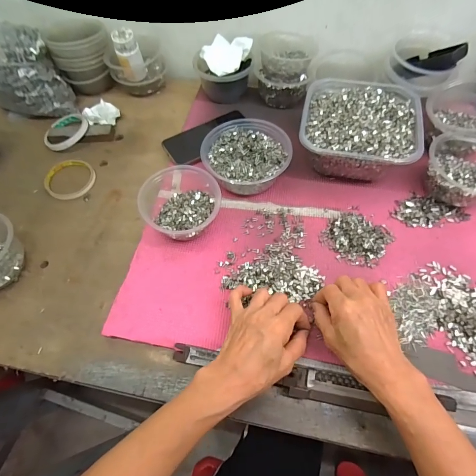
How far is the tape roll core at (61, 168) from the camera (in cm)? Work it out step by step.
Endpoints: (44, 180), (96, 180)
Real size ≈ 9.1 cm
Size in pixels = 96 - 44 = 52 px
Focal length ≈ 310 px
Distance = focal length * real size / size in pixels = 310 * 9.1 / 52 = 54.2 cm
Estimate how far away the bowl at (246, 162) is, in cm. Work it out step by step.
Endpoints: (200, 155), (292, 155)
Real size ≈ 14.9 cm
Size in pixels = 292 - 200 = 92 px
Distance = focal length * real size / size in pixels = 310 * 14.9 / 92 = 50.2 cm
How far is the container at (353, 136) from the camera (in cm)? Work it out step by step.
Endpoints: (298, 132), (424, 132)
Real size ≈ 20.6 cm
Size in pixels = 424 - 298 = 126 px
Distance = focal length * real size / size in pixels = 310 * 20.6 / 126 = 50.7 cm
